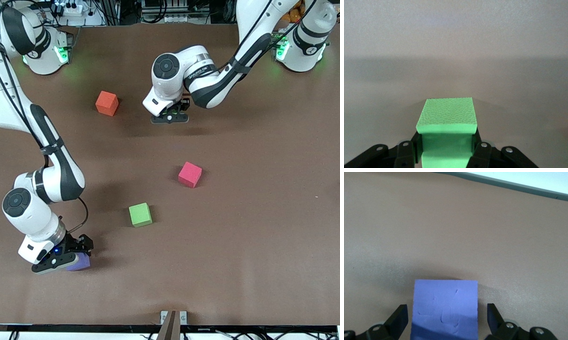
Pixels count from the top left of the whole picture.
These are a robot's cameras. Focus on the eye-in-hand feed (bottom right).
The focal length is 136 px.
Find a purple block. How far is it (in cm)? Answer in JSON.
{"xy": [445, 309], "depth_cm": 12.6}
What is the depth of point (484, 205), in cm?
21.3
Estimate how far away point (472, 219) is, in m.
0.209
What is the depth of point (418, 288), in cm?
13.2
